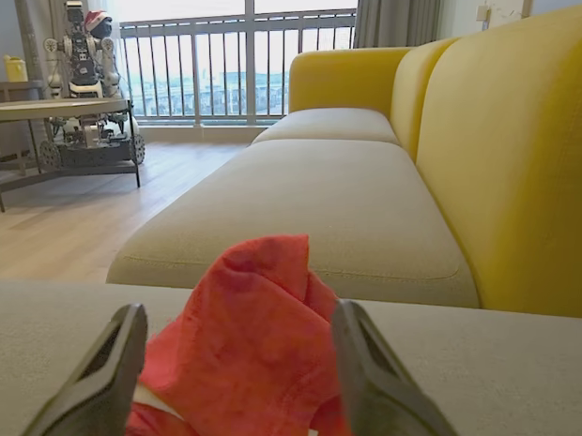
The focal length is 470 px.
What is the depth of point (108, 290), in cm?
51.3
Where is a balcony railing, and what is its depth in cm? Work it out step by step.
Position in the image: (195, 68)
Edges: (236, 16), (242, 124)
Apparent size = √((242 − 236)² + (124 − 16)²) = 108 px
Physical size ≈ 75.4 cm
Depth = focal length × physical size / apparent size = 470 × 75.4 / 108 = 328.1 cm
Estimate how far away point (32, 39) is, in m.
2.93
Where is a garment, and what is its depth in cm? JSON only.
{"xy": [237, 428], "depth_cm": 19.7}
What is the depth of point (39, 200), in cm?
217.6
